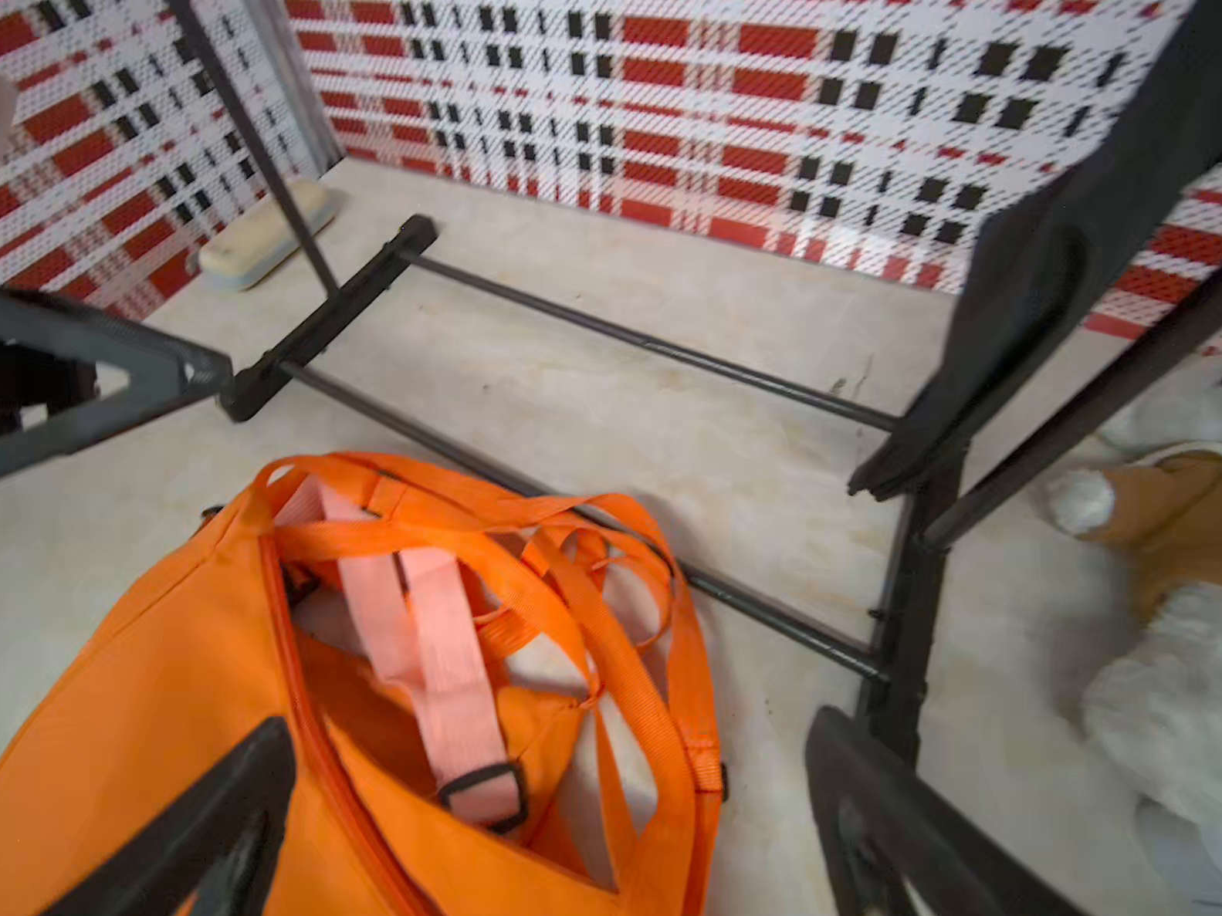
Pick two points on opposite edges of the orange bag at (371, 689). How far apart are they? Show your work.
True size ≈ 35.2 cm
Edge pixels: (52, 689), (712, 689)
Apparent size = 712 − 52 = 660 px
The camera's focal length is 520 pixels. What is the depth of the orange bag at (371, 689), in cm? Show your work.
Distance = focal length × true size ÷ apparent size = 520 × 35.2 ÷ 660 = 27.7 cm
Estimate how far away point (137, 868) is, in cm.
6.5
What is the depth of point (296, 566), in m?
0.387
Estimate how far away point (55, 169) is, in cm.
57.0
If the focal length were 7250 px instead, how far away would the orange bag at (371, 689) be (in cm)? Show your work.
Distance = focal length × true size ÷ apparent size = 7250 × 35.2 ÷ 660 = 386.7 cm
